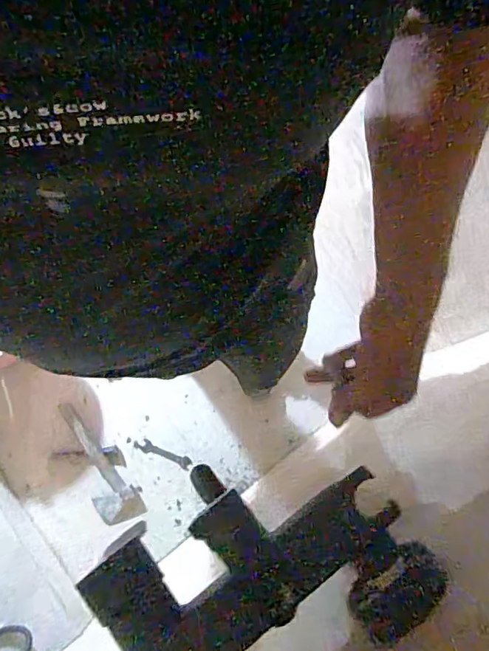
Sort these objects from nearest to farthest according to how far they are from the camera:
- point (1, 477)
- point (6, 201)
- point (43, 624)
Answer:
1. point (6, 201)
2. point (43, 624)
3. point (1, 477)

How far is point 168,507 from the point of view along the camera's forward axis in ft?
4.295

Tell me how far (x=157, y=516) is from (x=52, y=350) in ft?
3.287

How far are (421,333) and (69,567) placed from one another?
3.873 ft

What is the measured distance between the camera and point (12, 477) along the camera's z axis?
132.5 cm

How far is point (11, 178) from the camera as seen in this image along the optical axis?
36.3 cm

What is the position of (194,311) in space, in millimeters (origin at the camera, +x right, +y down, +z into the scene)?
(-44, -12, 444)

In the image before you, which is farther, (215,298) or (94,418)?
(94,418)

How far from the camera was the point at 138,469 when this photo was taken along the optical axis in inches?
52.83

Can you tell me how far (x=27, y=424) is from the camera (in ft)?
4.491

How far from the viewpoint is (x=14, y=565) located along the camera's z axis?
121.5 cm

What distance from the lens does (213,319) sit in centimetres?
44.6

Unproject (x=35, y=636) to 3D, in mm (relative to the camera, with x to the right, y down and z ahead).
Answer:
(-476, 711, 1145)

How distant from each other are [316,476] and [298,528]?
0.953 m

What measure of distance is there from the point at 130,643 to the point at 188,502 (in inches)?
41.47

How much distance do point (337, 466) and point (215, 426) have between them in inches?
13.60

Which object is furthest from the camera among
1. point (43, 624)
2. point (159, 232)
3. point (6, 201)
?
point (43, 624)

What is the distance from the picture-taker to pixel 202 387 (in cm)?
138.6

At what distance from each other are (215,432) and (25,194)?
1056mm

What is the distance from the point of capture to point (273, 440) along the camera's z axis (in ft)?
4.353

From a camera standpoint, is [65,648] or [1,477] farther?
[1,477]

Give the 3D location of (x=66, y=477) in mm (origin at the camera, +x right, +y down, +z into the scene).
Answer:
(-475, 404, 1335)

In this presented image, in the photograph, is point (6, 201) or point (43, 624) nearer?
point (6, 201)
